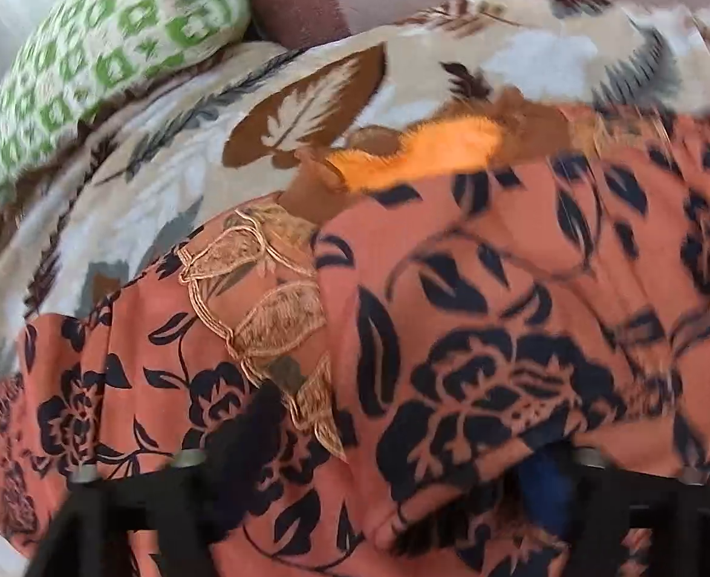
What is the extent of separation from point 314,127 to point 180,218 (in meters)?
0.113

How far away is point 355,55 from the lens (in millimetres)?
280

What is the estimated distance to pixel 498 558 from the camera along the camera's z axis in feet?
0.308

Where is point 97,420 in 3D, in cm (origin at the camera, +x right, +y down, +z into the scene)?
(-13.9, 6.9, 15.3)

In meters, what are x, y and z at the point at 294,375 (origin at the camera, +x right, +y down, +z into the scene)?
(-0.023, 0.032, 0.134)

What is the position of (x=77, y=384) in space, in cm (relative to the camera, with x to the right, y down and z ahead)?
(-16.4, 5.5, 16.6)

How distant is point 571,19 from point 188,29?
1.169 ft

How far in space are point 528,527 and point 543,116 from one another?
0.201 meters

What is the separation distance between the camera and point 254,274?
158 mm

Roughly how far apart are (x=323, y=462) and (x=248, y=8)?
0.413 meters

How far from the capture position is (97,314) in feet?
0.599

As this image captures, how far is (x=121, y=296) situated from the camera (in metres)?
0.185

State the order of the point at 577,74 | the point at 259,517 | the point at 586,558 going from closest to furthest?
the point at 586,558 → the point at 259,517 → the point at 577,74

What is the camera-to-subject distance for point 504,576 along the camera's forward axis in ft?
0.295

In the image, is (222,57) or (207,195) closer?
(207,195)

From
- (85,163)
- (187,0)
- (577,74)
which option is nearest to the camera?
(577,74)

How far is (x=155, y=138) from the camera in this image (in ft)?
0.964

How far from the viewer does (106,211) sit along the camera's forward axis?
0.273 meters

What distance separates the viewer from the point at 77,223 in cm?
28.2

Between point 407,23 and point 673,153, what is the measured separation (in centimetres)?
27.6

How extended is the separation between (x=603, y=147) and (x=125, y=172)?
37.5cm

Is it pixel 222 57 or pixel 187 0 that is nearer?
pixel 187 0

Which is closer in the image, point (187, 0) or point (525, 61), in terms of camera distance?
point (525, 61)
